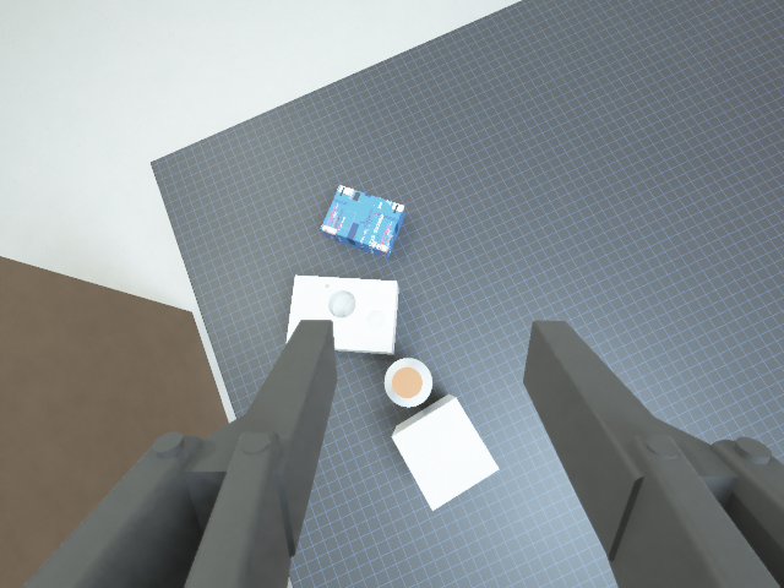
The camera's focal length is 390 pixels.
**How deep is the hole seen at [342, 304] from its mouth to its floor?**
About 27 millimetres.

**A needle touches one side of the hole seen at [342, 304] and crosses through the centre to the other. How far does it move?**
About 35 millimetres.

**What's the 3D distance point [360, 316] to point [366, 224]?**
About 126 millimetres.

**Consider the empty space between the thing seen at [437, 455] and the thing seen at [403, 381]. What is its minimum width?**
About 13 millimetres.

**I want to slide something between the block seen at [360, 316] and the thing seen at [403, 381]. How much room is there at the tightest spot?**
About 14 millimetres.

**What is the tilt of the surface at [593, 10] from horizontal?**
About 0°.

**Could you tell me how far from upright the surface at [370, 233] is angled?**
About 90°.

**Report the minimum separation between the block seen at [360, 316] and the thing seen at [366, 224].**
About 42 millimetres.

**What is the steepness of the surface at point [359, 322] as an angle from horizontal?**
About 0°.

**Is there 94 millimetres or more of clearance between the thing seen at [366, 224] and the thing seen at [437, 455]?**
Yes.

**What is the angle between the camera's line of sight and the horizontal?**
About 77°.

